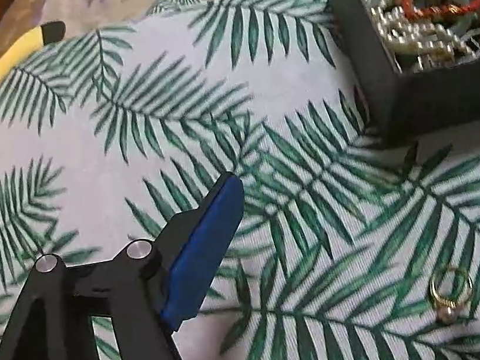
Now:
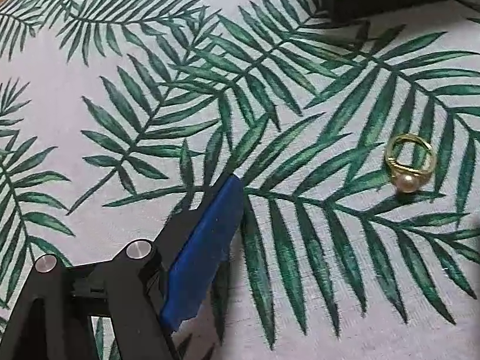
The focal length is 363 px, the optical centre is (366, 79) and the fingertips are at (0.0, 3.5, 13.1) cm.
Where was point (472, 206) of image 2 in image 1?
out of view
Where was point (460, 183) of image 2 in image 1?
out of view
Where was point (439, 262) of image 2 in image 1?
out of view
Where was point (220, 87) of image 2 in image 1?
[271, 210]
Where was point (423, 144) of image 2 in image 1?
[462, 273]
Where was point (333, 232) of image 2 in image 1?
[380, 352]
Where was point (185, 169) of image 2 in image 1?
[241, 291]
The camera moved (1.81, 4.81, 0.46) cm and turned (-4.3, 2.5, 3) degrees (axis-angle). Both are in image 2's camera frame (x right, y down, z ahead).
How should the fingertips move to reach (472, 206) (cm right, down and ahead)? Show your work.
Same point in image 1: out of view, so can't triangulate
Depth by eye ≈ 13.1 cm
Right of the camera ≈ 4.1 cm
Down from the camera ≈ 5.0 cm
From the fingertips = (right, down, depth) − fingertips = (4.1, 5.0, 13.1) − (0.0, 3.5, 13.1) = (4.1, 1.5, 0.0) cm
Between the fingers? maybe
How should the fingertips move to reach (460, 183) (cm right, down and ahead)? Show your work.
Same point in image 1: out of view, so can't triangulate
Depth by eye ≈ 13.7 cm
Right of the camera ≈ 3.7 cm
Down from the camera ≈ 4.2 cm
From the fingertips = (right, down, depth) − fingertips = (3.7, 4.2, 13.7) − (0.0, 3.5, 13.1) = (3.7, 0.7, 0.6) cm
Between the fingers? maybe
